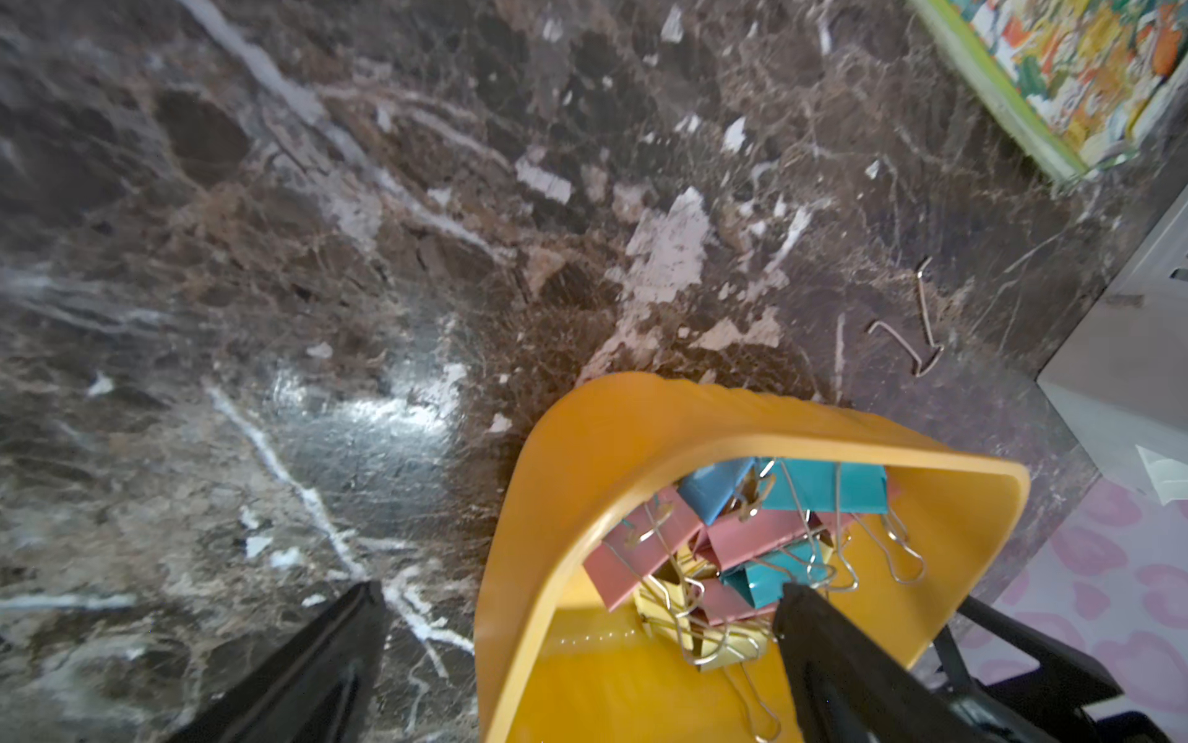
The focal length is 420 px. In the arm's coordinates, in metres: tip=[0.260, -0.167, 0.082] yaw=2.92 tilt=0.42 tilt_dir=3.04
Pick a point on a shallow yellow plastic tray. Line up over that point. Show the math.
Shallow yellow plastic tray: at (608, 685)
Spot straight below the gripper: (504, 444)
Offset right in the image ≈ 0.038 m
Offset up in the image ≈ -0.131 m
Image right, in the arm's axes = (cos(yaw), sin(yaw)) = (cos(2.92), sin(2.92)) = (-0.976, 0.220)
Image up, in the arm's axes = (-sin(yaw), cos(yaw)) = (-0.220, -0.976)
Move = offset right × image right + offset up × image up = 0.038 × (-0.976, 0.220) + (-0.131) × (-0.220, -0.976) = (-0.008, 0.136) m
Target = tip + move = (0.260, -0.167) + (-0.008, 0.136) = (0.252, -0.031) m
Length of the move = √((-0.008)² + 0.136²) = 0.136 m
Lined up before moving (within 0.02 m)? 0.136 ≥ 0.02, so no
